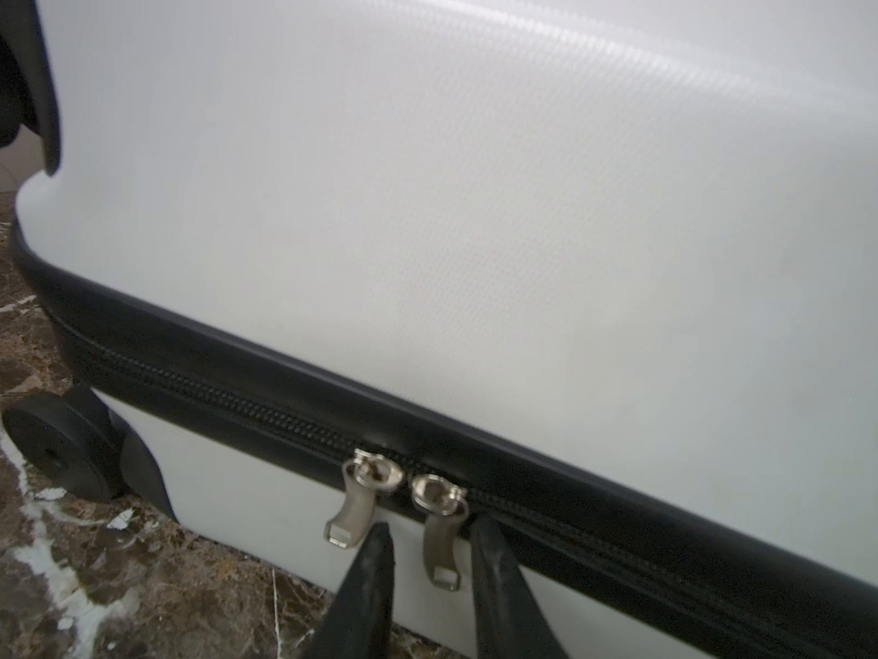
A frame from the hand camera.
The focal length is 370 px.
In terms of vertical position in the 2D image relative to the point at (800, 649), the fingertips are further up.
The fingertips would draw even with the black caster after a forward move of 6.2 cm.
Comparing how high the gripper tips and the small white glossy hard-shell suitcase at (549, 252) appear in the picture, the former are lower.
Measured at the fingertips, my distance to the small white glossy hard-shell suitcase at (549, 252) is 7.2 cm.
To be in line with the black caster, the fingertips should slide 16.4 cm to the left.
